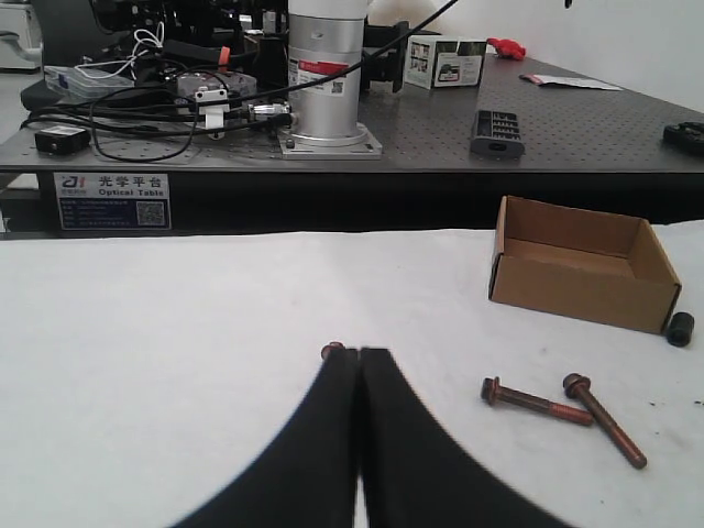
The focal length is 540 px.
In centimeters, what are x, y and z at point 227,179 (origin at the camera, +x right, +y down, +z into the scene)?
(-14.7, -7.1, 63.6)

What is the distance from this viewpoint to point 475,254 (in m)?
0.601

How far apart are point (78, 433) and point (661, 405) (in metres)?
0.399

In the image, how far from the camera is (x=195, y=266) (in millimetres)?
536

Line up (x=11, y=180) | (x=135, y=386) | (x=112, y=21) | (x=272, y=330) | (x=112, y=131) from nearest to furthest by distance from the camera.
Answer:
(x=135, y=386) < (x=272, y=330) < (x=11, y=180) < (x=112, y=131) < (x=112, y=21)

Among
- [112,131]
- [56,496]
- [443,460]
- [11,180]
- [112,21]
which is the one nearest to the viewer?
[443,460]

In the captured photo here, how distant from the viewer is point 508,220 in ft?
2.130

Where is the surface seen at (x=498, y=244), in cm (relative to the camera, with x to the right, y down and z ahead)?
(13.7, 0.4, 51.1)

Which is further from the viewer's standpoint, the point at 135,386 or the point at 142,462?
the point at 135,386

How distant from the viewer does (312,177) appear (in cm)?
65.2

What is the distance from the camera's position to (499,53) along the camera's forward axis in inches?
70.88

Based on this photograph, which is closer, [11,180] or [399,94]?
[11,180]

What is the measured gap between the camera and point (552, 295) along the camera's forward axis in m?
0.506

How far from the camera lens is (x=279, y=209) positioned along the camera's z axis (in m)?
0.662

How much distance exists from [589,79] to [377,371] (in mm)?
1555

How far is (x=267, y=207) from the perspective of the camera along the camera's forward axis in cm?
65.8

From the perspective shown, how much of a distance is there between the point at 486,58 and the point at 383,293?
1.440m

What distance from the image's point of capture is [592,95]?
123.6 cm

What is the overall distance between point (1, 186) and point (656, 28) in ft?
4.303

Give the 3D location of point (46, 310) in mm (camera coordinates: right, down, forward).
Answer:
(-255, 59, 457)

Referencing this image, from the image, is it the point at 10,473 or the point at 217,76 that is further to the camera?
the point at 217,76

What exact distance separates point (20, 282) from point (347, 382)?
0.493 m

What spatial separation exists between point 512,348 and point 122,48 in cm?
84.0
